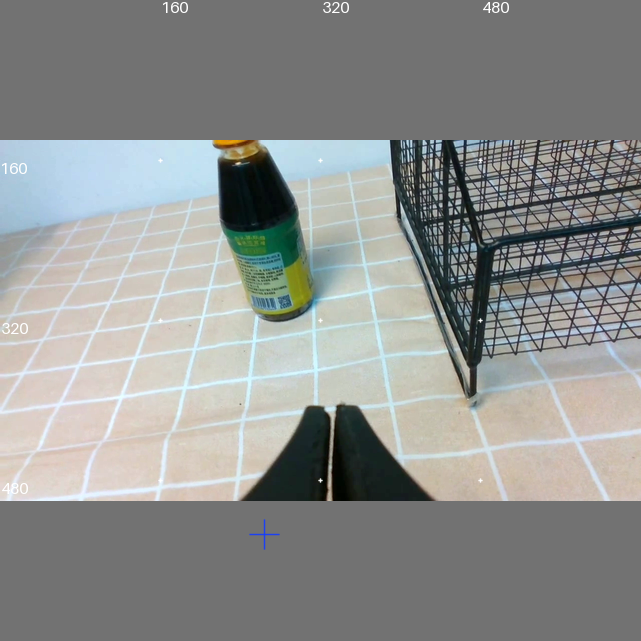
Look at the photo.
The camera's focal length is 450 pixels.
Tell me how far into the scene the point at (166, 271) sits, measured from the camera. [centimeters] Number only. 44.7
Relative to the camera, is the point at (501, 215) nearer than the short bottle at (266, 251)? no
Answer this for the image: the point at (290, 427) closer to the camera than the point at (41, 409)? yes
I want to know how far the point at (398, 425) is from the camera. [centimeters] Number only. 27.7
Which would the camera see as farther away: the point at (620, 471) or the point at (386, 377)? point at (386, 377)
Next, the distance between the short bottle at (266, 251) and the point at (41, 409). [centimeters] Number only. 20.2
